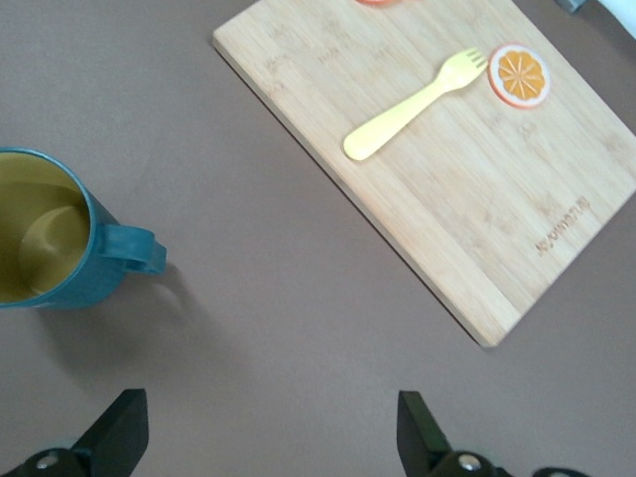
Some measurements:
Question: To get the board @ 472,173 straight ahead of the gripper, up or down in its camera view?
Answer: Up

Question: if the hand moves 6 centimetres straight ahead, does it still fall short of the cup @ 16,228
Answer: Yes

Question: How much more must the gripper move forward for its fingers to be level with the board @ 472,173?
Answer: 19.2 centimetres

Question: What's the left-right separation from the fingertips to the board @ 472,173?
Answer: 15.1 centimetres to the right

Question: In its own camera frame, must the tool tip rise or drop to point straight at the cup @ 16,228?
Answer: Up

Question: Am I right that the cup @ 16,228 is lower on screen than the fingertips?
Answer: No

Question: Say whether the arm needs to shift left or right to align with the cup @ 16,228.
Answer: Left

